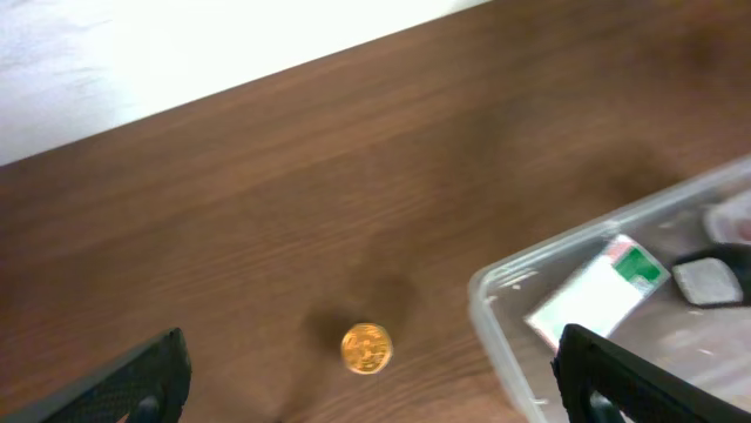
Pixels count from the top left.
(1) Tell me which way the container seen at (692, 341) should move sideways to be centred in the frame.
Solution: Left.
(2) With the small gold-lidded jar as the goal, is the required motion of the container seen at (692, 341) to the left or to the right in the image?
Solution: Left.
